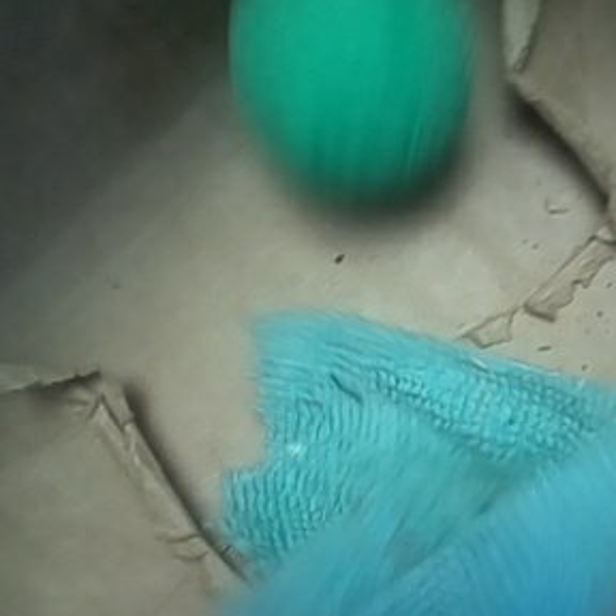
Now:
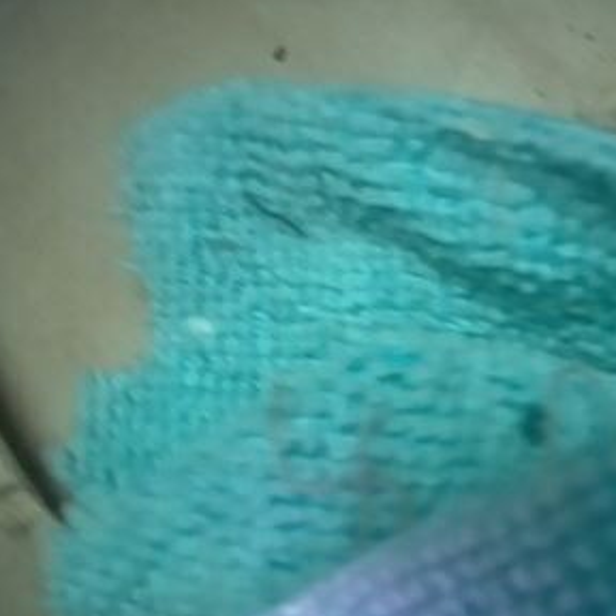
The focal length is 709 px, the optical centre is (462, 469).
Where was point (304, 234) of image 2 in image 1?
[362, 403]
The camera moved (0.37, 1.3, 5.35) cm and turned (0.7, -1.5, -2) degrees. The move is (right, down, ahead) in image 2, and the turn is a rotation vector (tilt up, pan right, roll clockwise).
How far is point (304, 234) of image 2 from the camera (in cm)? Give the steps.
Match in image 1: (362, 403)
Lens distortion: small
With the camera's turn undone = (362, 403) rotated by (-0.7, 1.5, 2) degrees = (383, 409)
Shift in y = 409 - 234 = 175 px
Pixels from centre = 409 - 469 = -60 px
Depth = (focal length * move down - pixels from centre * move ahead) / shift = (709 * 1.3 - (-60) * 5.35) / 175 = (921.7 - (-321)) / 175 = 1242.7 / 175 = 7.1 cm
